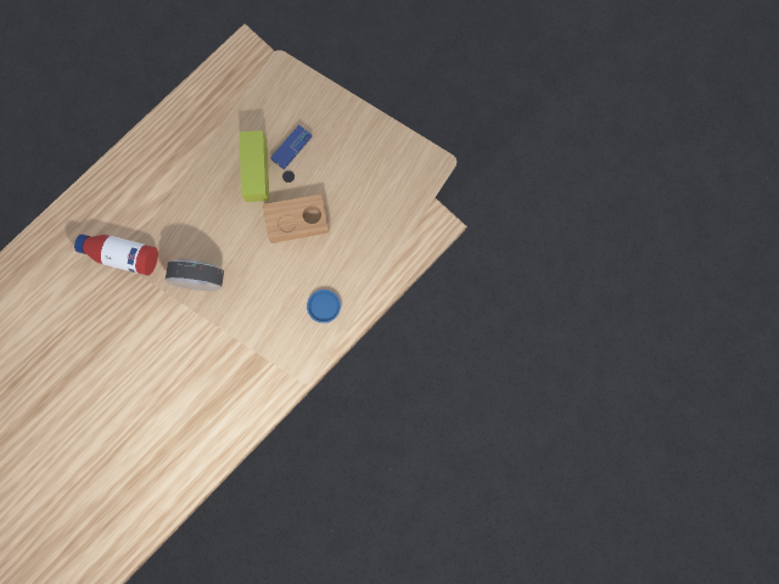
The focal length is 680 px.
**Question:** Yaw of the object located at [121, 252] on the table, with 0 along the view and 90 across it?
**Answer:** ~76°

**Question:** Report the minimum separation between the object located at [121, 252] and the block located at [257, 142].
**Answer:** ~16 centimetres

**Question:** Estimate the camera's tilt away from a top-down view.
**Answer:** ~9°

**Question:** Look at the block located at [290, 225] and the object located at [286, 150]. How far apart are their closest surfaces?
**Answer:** ~6 centimetres

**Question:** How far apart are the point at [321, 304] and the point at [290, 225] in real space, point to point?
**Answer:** ~14 centimetres

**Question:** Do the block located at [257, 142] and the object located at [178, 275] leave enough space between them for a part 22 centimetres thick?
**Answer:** no

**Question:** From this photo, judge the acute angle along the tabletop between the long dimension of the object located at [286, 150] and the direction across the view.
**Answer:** ~52°

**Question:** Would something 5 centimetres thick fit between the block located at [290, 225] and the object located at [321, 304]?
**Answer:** yes

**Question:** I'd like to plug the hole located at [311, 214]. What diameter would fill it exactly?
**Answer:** ~3 centimetres

